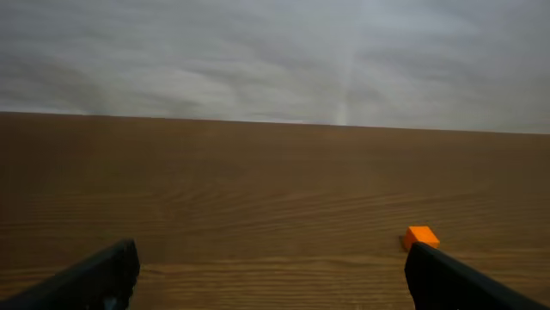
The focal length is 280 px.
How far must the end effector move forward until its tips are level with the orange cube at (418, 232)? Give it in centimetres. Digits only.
19.6
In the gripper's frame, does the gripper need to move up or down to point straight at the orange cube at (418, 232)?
down
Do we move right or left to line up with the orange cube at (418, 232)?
right
